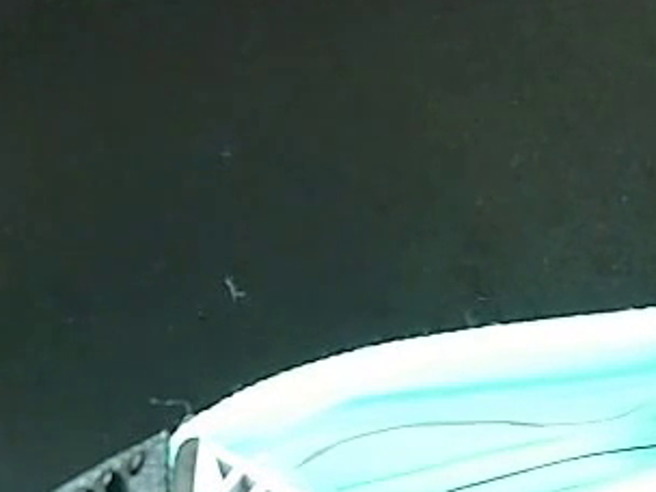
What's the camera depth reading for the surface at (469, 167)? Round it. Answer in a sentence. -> Along the camera's viewing axis, the surface at (469, 167) is 31 cm out.
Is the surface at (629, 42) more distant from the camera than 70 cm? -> Nope.
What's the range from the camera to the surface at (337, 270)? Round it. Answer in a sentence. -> The depth at the surface at (337, 270) is 30 cm.
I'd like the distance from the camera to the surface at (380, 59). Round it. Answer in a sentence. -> The depth at the surface at (380, 59) is 31 cm.
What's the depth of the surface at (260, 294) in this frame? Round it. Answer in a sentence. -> From the viewpoint of this photo, the surface at (260, 294) is 30 cm away.
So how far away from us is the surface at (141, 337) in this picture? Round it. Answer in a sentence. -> Along the camera's viewing axis, the surface at (141, 337) is 30 cm out.
